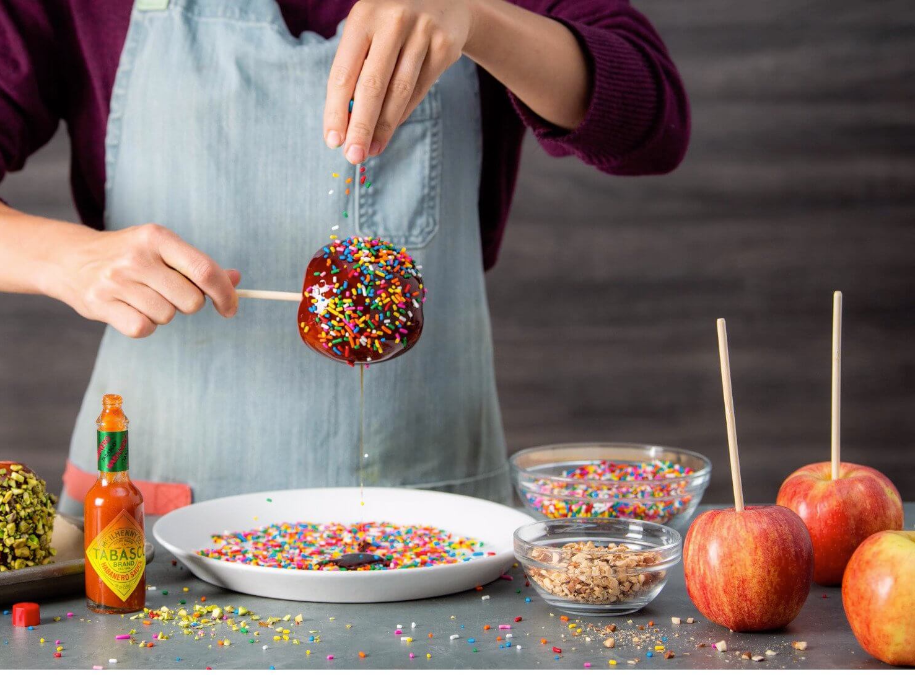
Question: How far into the scene is the tabasco sauce bottle seen at (114, 522), counting from the camera, in meters?
Answer: 1.11 m

Question: what depth is the white ceramic plate seen at (345, 509) at
(Unit: meters)
Answer: 1.33 m

Question: Estimate the distance between the camera and the spot at (664, 494). (Unit: meters)
Answer: 1.25 m

Question: Report the depth value at the spot at (599, 126). (Unit: meters)
Answer: 1.42 m

